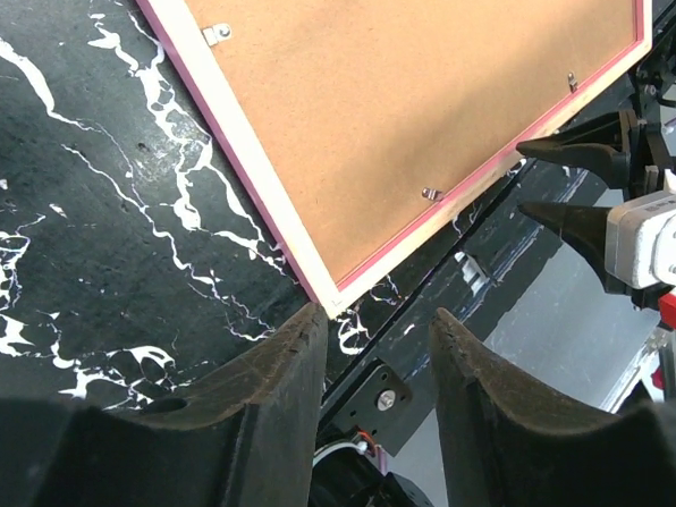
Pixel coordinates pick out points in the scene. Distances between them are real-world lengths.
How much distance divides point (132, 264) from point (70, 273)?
30mm

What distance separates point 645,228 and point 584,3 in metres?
0.29

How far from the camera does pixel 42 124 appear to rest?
0.24 meters

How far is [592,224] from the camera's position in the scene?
0.35 m

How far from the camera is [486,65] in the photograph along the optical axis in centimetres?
37.0

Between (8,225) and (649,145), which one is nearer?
(8,225)

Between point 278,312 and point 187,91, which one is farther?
point 278,312

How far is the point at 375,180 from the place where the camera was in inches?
13.60

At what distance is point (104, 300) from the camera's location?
11.01 inches

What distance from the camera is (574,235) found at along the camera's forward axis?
34.7 centimetres

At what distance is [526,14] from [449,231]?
18.6cm

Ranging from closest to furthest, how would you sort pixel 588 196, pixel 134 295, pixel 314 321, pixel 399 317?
pixel 314 321 < pixel 134 295 < pixel 399 317 < pixel 588 196

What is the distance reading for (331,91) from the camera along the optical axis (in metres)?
0.30

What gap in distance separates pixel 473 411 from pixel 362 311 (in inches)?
12.37

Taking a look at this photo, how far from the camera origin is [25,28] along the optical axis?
0.739ft

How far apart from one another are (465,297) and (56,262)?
1.106 ft

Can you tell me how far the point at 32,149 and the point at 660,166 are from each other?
0.34m

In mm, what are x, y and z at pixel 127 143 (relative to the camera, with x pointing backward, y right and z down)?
(-262, -107, -56)

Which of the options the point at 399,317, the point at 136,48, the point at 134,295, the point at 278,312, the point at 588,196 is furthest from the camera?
the point at 588,196

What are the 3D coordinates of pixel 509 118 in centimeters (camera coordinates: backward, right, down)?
(-40.3, 14.6, -11.4)

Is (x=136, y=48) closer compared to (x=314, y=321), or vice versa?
(x=314, y=321)

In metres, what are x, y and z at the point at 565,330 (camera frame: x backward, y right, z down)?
(-0.598, 0.289, 0.098)

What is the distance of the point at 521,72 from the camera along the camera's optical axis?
0.39 metres
